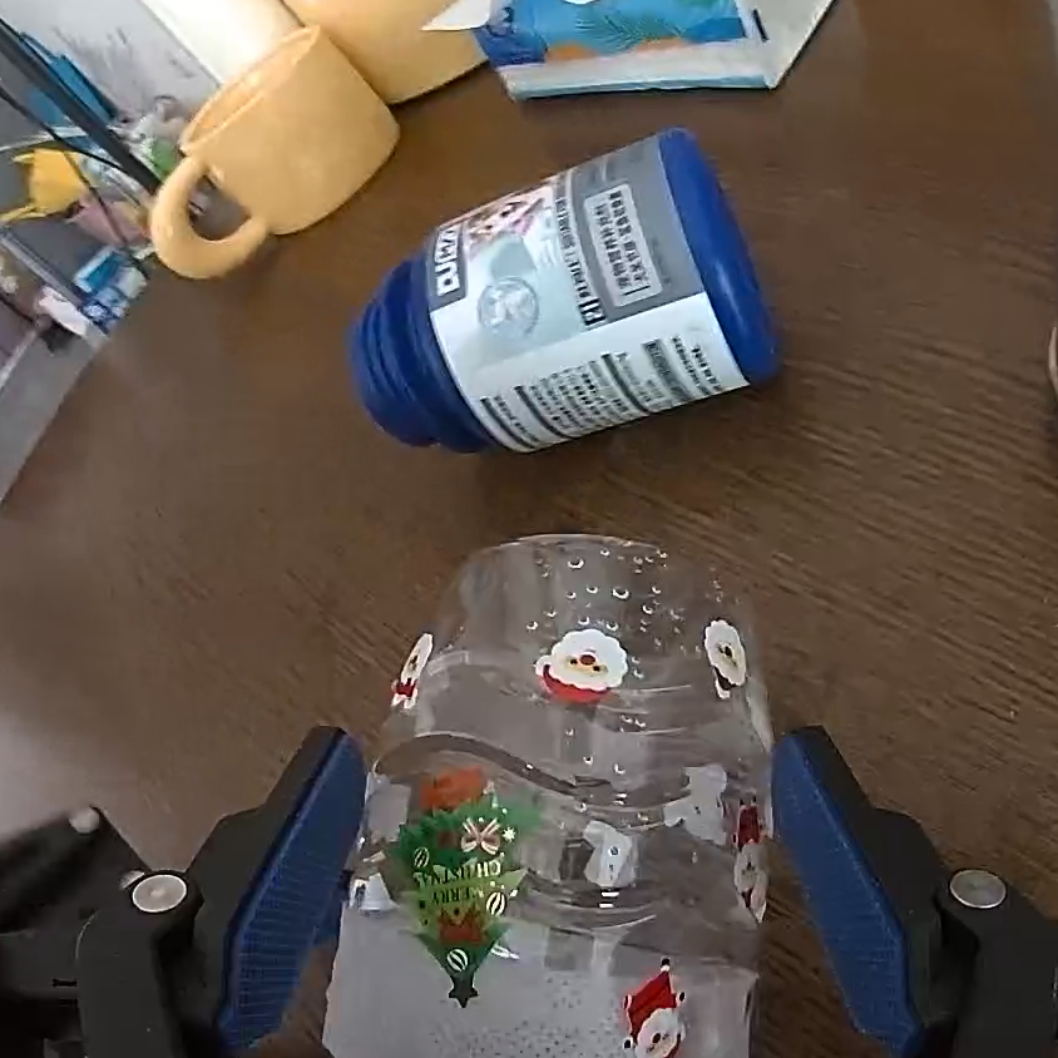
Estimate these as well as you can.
A rangefinder aimed at the yellow mug accidentally measured the blue-lidded jar instead. Is the resulting reading for the yellow mug too low or too high?
Too low
If the yellow mug were shoved sideways into the blue-lidded jar, which side of the yellow mug would take the hit, right or left, as the camera sees it?
Right
Scanning this photo from top to bottom, which of the blue-lidded jar or the yellow mug do you reach last?
The blue-lidded jar
In a pixel editor, which arrow, right or left, would you hold to drag a marker placed on the yellow mug over to the blue-lidded jar?
Right
